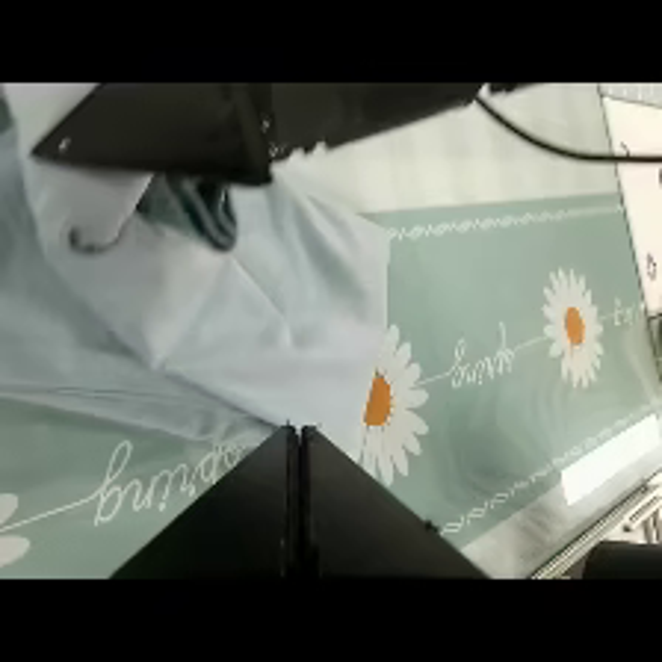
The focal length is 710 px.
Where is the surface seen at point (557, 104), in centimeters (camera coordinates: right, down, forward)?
(26.5, -25.4, 75.6)

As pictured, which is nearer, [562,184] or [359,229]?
[359,229]

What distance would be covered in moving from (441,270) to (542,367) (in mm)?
161

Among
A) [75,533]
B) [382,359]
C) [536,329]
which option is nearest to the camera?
[75,533]

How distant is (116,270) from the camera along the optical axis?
38.6 cm

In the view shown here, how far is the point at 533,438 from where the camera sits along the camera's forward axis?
64.1cm

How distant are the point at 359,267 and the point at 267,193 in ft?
0.302

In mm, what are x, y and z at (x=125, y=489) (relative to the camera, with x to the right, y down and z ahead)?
(-96, 77, 370)

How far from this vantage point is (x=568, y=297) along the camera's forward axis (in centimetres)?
72.0

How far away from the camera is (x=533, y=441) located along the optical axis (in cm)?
64.0

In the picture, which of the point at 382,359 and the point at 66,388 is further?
the point at 382,359

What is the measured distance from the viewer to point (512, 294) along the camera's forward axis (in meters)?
0.652

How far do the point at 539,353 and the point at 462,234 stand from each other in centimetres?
14.5

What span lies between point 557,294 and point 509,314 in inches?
3.62

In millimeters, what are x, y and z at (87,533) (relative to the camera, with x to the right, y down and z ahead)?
(-110, 95, 353)

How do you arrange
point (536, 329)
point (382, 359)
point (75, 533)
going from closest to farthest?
1. point (75, 533)
2. point (382, 359)
3. point (536, 329)

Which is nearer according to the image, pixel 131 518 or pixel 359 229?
pixel 131 518

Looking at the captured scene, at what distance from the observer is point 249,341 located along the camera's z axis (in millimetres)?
441

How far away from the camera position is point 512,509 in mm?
605

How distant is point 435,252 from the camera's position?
1.913 feet

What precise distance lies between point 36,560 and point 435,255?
38.2 centimetres

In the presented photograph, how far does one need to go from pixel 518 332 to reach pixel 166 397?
1.222ft

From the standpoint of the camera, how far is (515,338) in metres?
0.644
